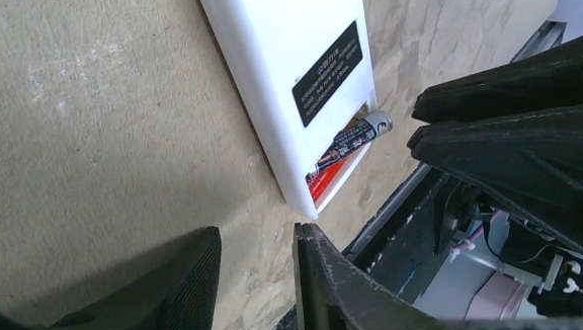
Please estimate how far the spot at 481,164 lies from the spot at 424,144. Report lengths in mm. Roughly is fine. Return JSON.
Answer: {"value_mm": 22}
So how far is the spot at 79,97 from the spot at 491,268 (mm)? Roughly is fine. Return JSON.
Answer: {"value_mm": 805}
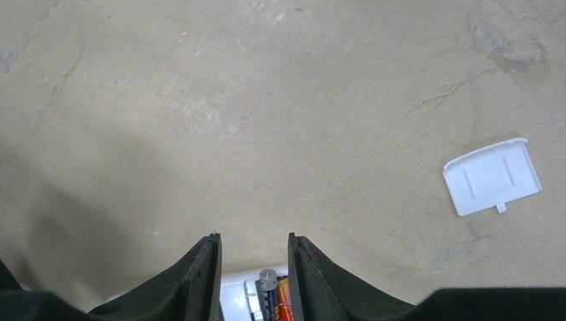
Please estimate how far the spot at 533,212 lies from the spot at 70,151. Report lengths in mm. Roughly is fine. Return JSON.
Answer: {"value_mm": 304}
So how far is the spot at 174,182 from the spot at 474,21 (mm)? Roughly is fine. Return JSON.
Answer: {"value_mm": 214}
